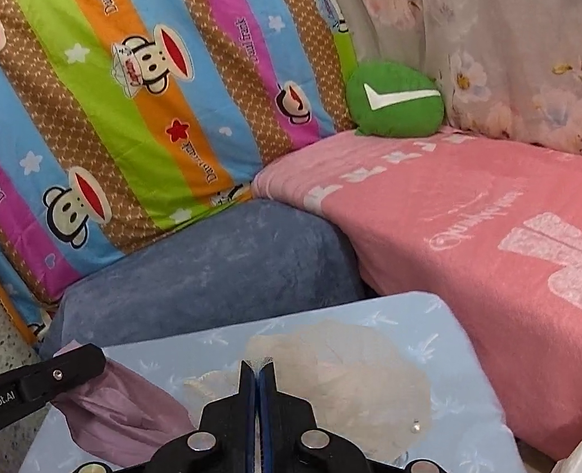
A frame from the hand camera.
1. What's the camera depth reading for point (179, 445), in inches? A rough figure will do. Tell me briefly.
Approximately 3in.
2. Please report the distance between the lens and point (517, 422). Give it in inches. A rough figure will do. Tell me briefly.
About 15in from the camera.
3. Which is further into the scene, point (532, 196) or point (250, 241)? Tell me briefly.
The more distant is point (250, 241).
4. Let me check the distance from point (179, 445) to point (14, 343). Give it in inches. A rough figure will do. Tell me briefly.
approx 39in
5. Which one is closer to the lens, point (14, 343) or point (344, 66), in this image? Tell me briefly.
Point (14, 343) is nearer.
